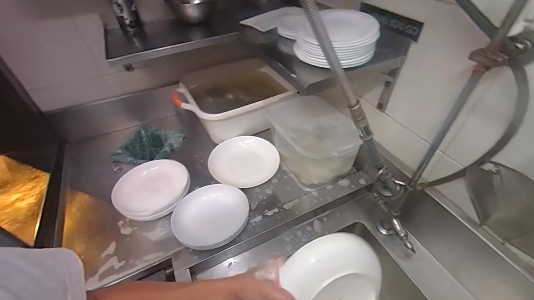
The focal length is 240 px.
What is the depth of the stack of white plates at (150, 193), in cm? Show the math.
Edge pixels: (112, 189), (188, 189)
Actual size ≈ 24.2 cm
Size in the image = 188 − 112 = 76 px
Depth = focal length × actual size ÷ size in the image = 240 × 24.2 ÷ 76 = 76.4 cm
